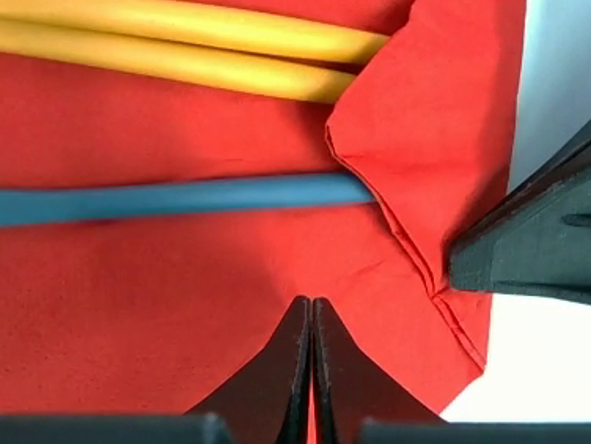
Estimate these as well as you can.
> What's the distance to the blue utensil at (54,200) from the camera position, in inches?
5.3 inches.
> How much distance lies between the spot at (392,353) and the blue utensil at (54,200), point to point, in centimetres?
10.3 centimetres.
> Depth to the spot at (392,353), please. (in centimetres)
18.2 centimetres.
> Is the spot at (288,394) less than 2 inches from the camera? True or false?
False.
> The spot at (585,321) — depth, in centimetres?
21.5 centimetres.
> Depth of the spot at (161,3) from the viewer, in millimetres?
134 millimetres.
